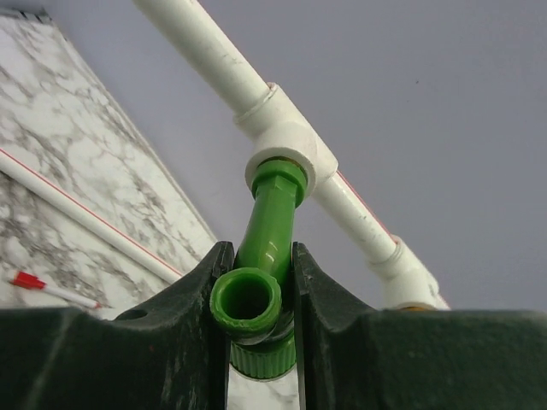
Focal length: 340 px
whats closer to the camera pixel column 399, row 299 or the red pen at column 51, row 290
pixel column 399, row 299

How far back from the lens is the green faucet at column 272, row 213?
5.4 inches

Give the depth of pixel column 254, row 149 relative to the camera.
6.7 inches

